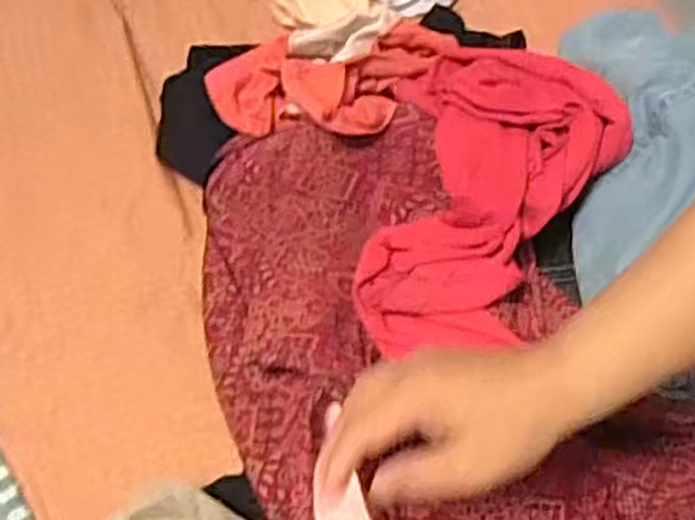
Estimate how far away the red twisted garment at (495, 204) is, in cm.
61.2
